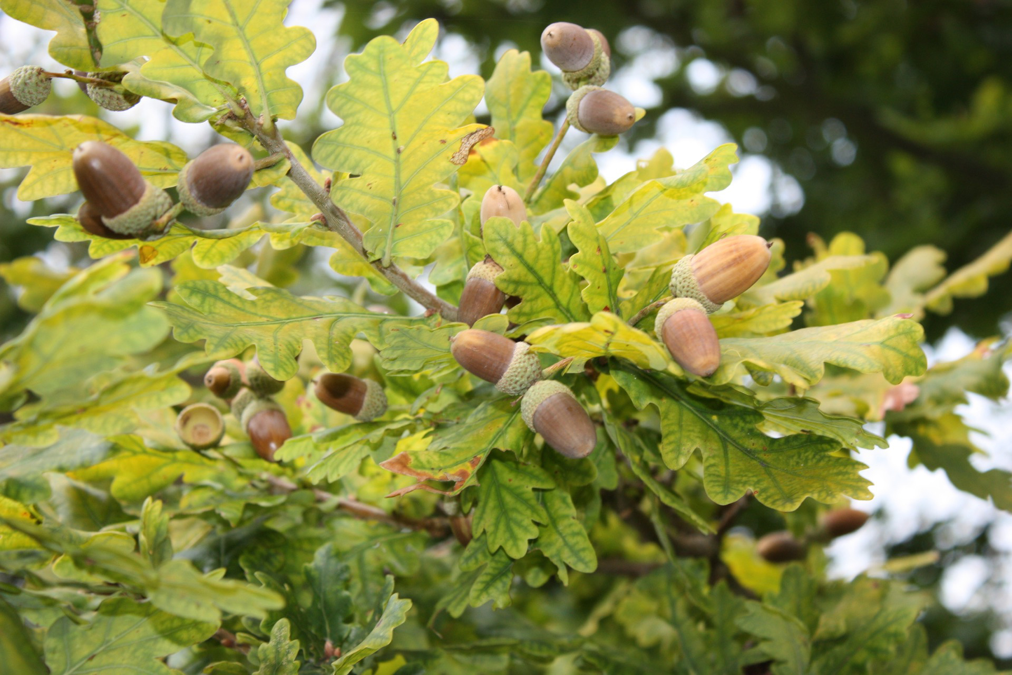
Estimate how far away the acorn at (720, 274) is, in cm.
55.6
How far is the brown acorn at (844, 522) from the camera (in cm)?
77.8
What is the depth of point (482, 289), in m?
0.580
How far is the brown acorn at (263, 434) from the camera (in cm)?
63.7
